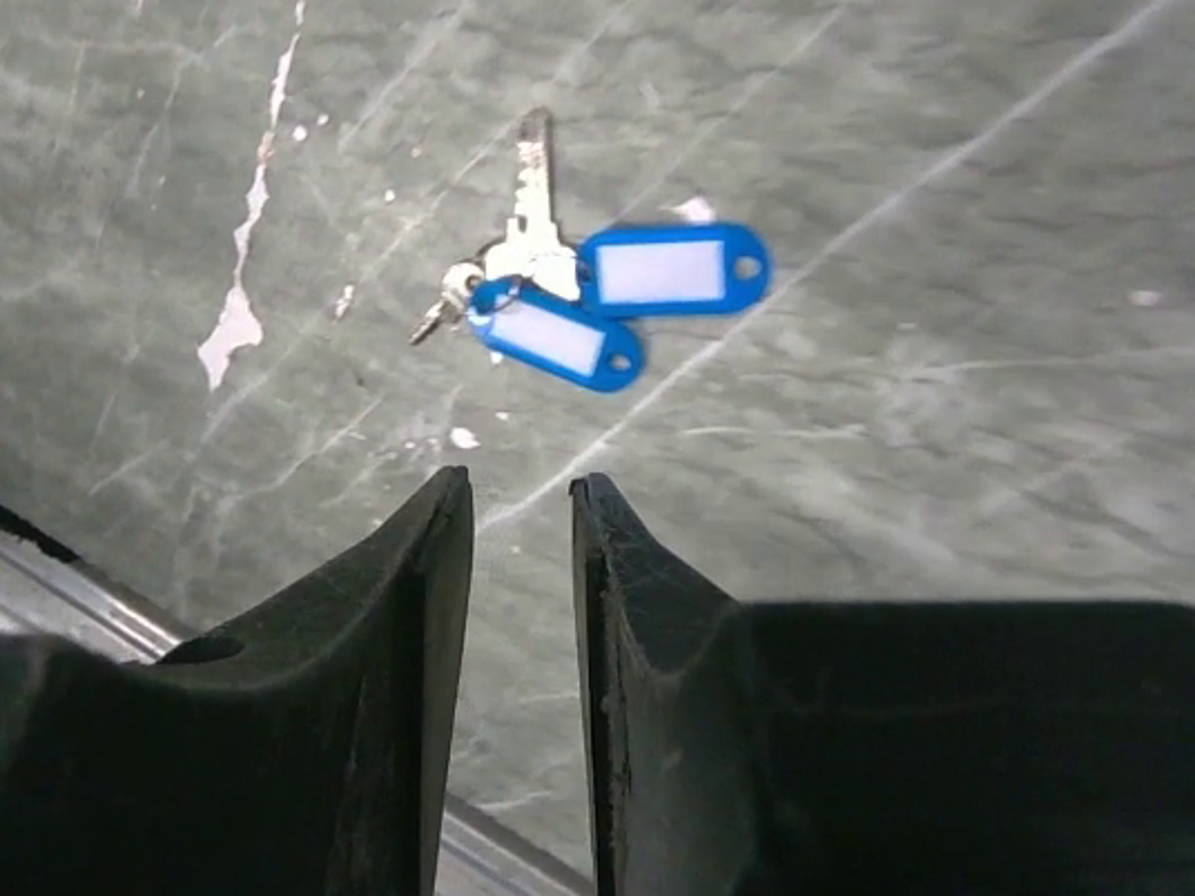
Prompt: If the image is cropped to the columns between its left edge and the silver key near (458,284)'s center, is the blue tag near (710,268)'s center inside the crop?
Response: no

Prompt: Which way does the silver key near (458,284) slide in the picture if it's pulled toward the blue tag near (710,268), right or left?
Response: right

